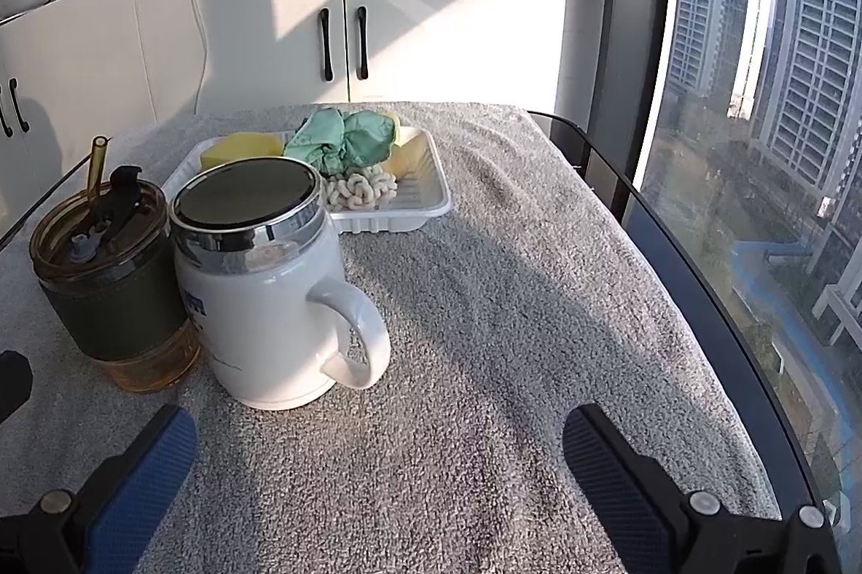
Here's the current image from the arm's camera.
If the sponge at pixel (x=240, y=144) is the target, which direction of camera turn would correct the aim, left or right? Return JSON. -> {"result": "left"}
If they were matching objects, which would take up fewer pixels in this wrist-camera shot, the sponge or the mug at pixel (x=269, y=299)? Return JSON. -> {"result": "the sponge"}
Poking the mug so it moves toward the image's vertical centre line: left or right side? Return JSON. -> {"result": "left"}
